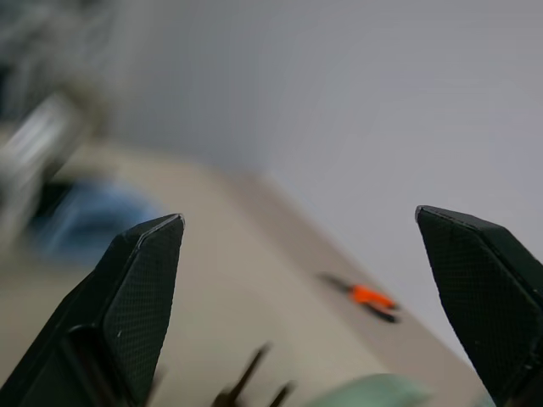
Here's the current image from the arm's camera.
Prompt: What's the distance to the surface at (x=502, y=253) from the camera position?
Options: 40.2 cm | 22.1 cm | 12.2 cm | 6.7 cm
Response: 6.7 cm

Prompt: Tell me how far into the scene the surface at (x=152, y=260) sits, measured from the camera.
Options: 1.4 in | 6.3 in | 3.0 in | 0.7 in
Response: 3.0 in

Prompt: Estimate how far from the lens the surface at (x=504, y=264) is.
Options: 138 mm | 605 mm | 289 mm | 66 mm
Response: 66 mm

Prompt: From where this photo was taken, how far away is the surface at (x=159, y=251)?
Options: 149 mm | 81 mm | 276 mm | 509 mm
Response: 81 mm

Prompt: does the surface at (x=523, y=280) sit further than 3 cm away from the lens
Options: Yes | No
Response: Yes

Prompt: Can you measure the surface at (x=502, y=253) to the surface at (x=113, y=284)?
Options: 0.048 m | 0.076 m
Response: 0.076 m

